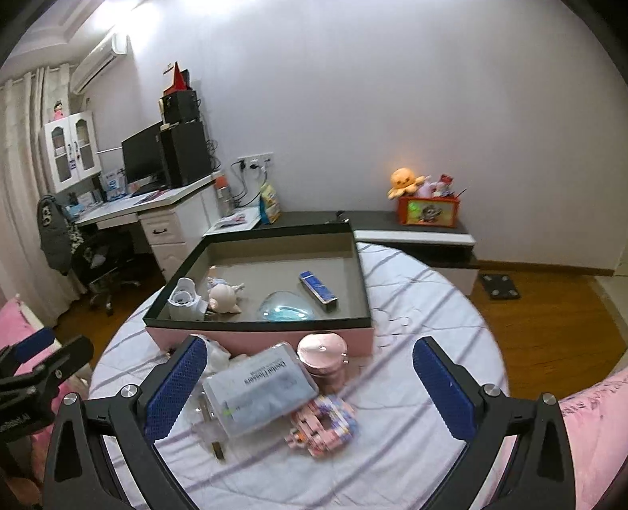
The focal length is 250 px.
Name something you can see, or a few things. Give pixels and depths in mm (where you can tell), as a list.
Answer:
- blue heart-shaped dish (287, 309): 292 mm
- pig doll (223, 296): 315 mm
- low cabinet (413, 231): 1180 mm
- clear floss case (258, 388)
- pink round tin (322, 350): 213 mm
- orange toy bin (428, 208): 1175 mm

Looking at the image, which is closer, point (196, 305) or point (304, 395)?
point (304, 395)

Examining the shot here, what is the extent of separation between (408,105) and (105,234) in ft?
7.451

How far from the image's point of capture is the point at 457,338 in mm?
250

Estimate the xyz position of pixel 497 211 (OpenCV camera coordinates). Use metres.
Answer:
(1.205, -0.302, 1.270)

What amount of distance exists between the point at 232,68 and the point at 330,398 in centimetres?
168.0

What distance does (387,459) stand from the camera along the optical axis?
0.147 meters

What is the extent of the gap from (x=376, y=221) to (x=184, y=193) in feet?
3.438

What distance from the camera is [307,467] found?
5.91 inches

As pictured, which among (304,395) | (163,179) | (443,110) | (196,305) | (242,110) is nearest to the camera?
(304,395)

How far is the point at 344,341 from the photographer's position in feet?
0.719

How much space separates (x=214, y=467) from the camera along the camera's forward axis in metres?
0.145

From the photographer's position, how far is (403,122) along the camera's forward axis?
1.167 metres

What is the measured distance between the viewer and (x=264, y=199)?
1353mm

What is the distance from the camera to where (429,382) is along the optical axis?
0.085 metres

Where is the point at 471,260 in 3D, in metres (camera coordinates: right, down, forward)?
(0.829, 0.016, 1.108)

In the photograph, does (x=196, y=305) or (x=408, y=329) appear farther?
(x=196, y=305)

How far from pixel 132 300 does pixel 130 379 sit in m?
1.793
